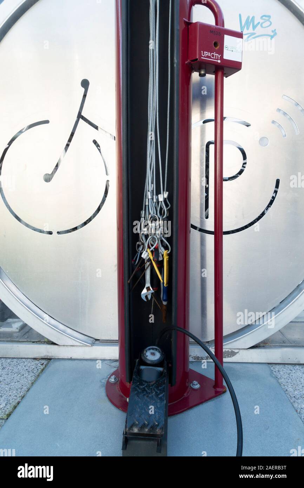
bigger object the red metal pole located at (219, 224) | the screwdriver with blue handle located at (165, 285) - the red metal pole
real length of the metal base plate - 379 millimetres
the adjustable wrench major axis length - 125 millimetres
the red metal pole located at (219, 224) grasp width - 23 millimetres
